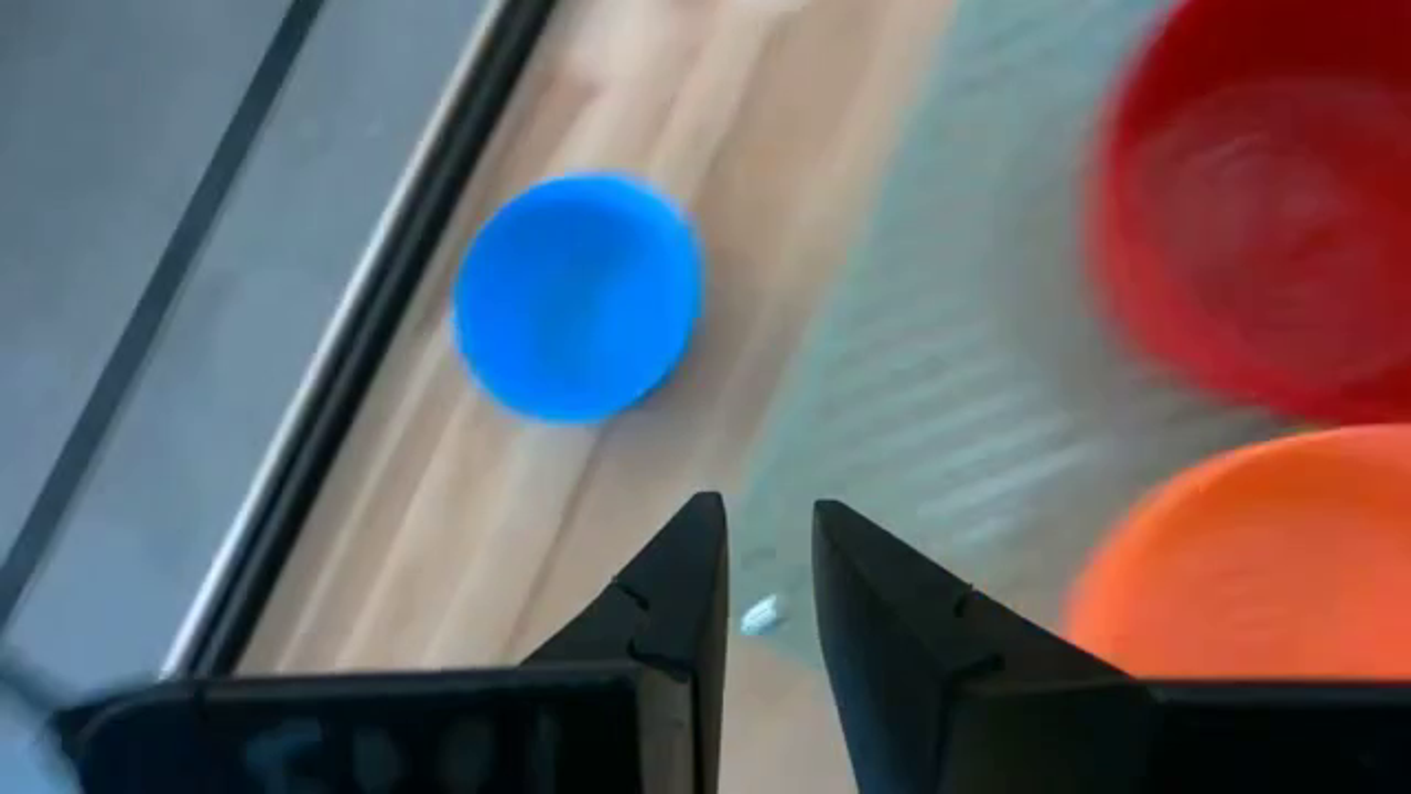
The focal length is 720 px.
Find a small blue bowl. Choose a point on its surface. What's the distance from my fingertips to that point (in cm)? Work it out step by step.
Where the fingertips would meet: pixel (777, 528), depth ~ 11.0 cm
Small blue bowl: pixel (576, 298), depth ~ 38.3 cm
Ahead = object depth - fingertip depth = 38.3 - 11.0 = 27.3 cm
Right of the fingertips ~ -8.2 cm
Down from the fingertips ~ -7.5 cm
Total distance = sqrt(ahead**2 + right**2 + down**2) = sqrt(27.3**2 + (-8.2)**2 + (-7.5)**2) = 29.5 cm
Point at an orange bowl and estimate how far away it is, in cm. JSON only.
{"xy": [1246, 576], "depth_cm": 15.9}
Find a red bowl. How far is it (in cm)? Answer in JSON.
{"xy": [1251, 164], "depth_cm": 20.1}
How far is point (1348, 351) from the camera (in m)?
0.188
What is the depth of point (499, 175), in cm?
40.7
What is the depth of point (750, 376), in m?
0.365
